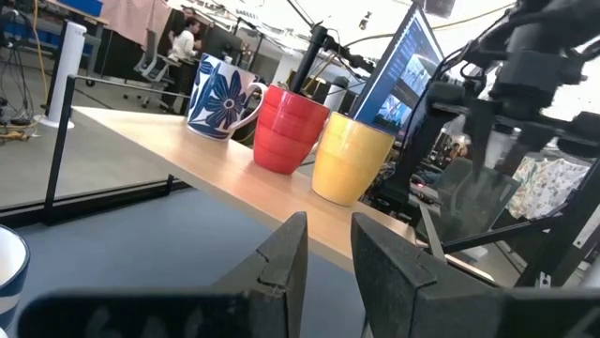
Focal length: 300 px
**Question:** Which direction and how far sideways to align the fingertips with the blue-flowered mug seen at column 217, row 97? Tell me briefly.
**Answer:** Close to 5.1 inches left.

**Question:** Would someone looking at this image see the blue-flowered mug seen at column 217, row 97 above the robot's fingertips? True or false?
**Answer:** True.

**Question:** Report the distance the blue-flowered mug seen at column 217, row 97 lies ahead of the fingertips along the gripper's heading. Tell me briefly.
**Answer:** Still 13.2 inches.

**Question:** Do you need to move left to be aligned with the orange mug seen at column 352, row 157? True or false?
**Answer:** false

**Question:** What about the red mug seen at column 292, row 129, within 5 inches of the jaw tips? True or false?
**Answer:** false

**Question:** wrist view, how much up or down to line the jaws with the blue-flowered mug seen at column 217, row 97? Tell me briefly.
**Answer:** Approximately 0.4 inches up.

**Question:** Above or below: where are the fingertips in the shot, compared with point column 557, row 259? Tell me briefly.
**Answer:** In the shot, the fingertips are above point column 557, row 259.

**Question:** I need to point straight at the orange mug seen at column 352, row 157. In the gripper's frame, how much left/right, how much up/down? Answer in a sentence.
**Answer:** Move the gripper 1.8 inches right and 2.0 inches down.

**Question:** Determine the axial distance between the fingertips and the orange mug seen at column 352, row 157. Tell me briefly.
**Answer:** Close to 9.7 inches.

